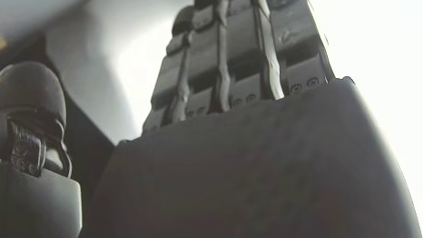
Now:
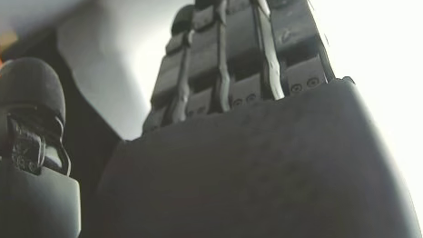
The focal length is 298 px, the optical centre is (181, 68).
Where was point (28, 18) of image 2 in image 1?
[16, 25]
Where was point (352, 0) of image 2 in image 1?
[319, 8]
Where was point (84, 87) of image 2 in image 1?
[72, 89]
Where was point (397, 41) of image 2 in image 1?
[360, 46]
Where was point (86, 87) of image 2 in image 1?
[74, 89]
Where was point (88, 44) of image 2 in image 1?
[75, 49]
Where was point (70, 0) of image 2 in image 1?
[56, 7]
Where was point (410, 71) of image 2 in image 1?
[374, 74]
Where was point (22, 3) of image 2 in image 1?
[8, 12]
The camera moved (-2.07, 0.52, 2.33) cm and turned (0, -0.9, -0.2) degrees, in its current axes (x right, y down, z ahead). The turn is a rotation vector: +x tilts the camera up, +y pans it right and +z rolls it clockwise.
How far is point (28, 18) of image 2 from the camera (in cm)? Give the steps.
Same point in image 1: (16, 25)
Lens distortion: small
Corrected for the turn = (16, 25) rotated by (0, 0.9, 0.2) degrees = (22, 25)
Parallax in y = 25 - 18 = 7 px, too small to triangulate
Depth ~ 39.0 cm
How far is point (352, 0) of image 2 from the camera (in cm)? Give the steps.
Same point in image 1: (319, 8)
Lens distortion: small
Corrected for the turn = (319, 8) rotated by (0, 0.9, 0.2) degrees = (325, 8)
Parallax in x = 325 - 352 = -27 px
Pixels from centre = 325 - 181 = 144 px
Depth = (focal length * move right - pixels from centre * move ahead) / parallax = (298 * (-2.07) - 144 * 2.33) / (-27) = (-616.86 - 335.52) / (-27) = -952.38 / (-27) = 35.3 cm
